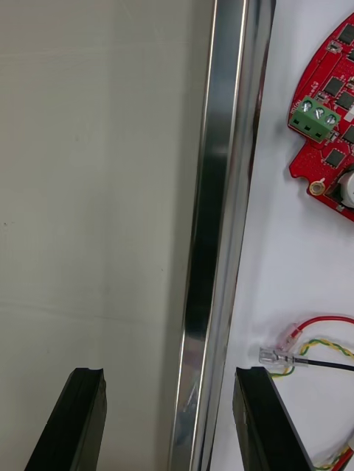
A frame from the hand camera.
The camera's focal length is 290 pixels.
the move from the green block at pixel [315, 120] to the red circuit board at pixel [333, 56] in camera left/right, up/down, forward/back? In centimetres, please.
1.0 right / 2.8 up / 0.6 forward
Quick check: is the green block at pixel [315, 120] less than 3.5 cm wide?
Yes.
